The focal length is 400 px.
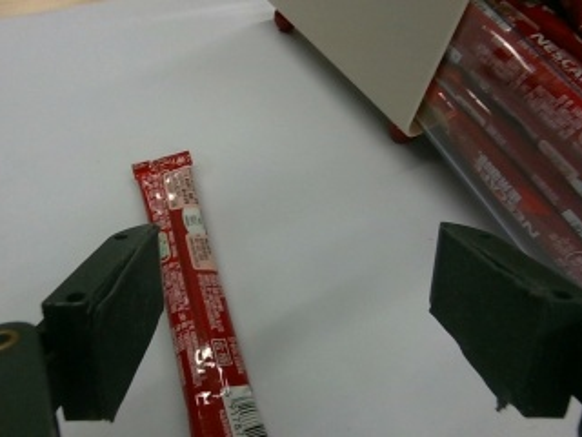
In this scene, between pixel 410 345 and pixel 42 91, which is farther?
pixel 42 91

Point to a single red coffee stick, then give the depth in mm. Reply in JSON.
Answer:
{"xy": [191, 301], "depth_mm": 137}

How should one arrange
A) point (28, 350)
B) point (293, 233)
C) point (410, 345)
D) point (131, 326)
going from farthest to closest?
point (293, 233), point (410, 345), point (131, 326), point (28, 350)

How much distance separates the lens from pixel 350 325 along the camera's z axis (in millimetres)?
152

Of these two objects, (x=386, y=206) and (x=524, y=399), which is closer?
(x=524, y=399)

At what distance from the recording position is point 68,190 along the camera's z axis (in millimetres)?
173

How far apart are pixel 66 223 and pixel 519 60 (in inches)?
7.29

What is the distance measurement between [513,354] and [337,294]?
8.8cm

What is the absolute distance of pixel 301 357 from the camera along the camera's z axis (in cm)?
14.2

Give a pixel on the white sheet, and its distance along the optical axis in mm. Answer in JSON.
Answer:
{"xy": [19, 137], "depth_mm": 189}

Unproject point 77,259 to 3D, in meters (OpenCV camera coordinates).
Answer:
(-0.086, 0.017, 0.154)

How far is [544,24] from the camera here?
19.0 cm

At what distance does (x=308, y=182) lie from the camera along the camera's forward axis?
19.1 cm

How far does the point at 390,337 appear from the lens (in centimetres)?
15.0

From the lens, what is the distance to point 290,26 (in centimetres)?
26.7

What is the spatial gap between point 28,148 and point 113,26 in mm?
117

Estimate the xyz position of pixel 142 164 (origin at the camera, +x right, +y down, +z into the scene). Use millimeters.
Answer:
(-68, -25, 178)

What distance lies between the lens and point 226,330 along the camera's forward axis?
13.6cm

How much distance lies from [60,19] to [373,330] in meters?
0.28
